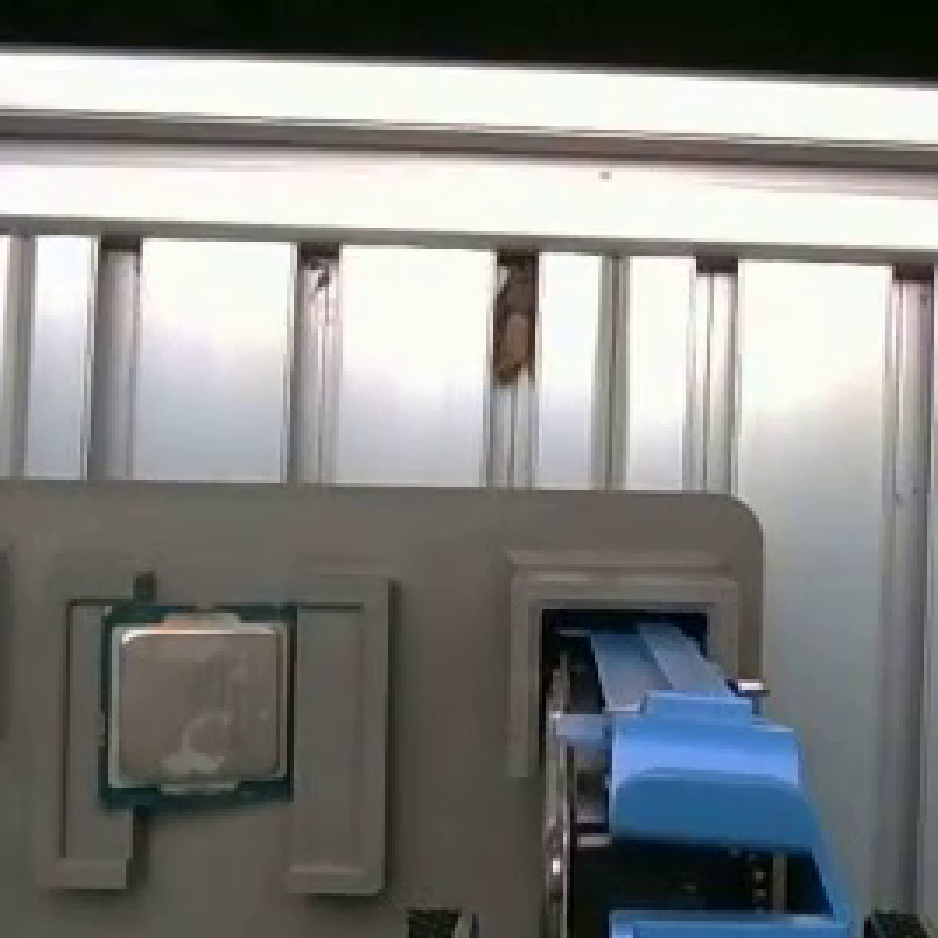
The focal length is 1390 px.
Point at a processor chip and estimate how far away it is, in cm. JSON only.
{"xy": [197, 673], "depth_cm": 25.7}
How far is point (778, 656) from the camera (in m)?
0.277
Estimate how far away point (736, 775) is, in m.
0.119
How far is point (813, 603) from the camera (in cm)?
27.7
